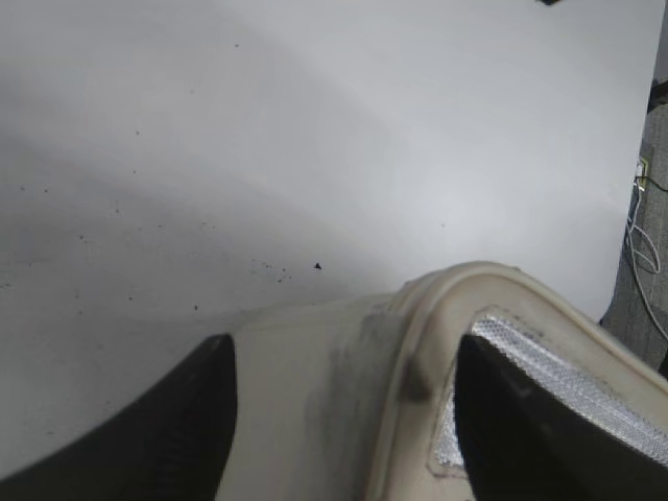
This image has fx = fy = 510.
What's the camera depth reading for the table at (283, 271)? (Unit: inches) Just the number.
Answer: 10.7
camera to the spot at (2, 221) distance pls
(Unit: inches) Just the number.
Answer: 8.7
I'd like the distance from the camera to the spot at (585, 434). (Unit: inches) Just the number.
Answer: 3.1
